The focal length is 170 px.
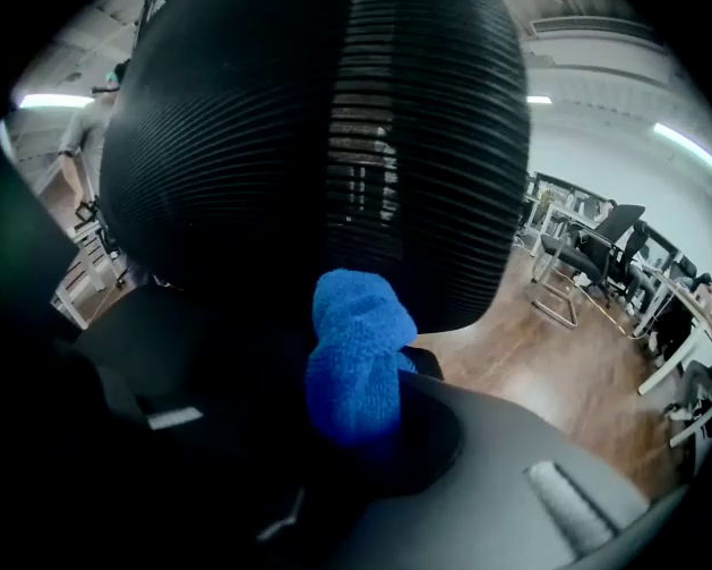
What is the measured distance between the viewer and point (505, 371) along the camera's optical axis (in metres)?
0.62

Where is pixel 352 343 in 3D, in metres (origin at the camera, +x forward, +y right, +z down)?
(0.076, -0.002, 0.027)

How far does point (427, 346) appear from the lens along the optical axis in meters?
0.76

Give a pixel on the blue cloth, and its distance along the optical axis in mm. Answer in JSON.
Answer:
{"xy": [356, 340], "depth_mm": 77}

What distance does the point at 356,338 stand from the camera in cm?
7.7

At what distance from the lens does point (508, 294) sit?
105.3 centimetres

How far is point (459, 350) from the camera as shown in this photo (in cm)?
73.0

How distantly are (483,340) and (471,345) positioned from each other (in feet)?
0.31

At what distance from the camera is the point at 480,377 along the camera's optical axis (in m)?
0.62

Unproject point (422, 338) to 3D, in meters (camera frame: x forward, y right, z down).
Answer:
(0.794, 0.328, 0.262)

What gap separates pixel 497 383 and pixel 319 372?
92.4cm

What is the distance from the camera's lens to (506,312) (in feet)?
2.99

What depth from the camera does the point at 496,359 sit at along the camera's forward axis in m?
0.67
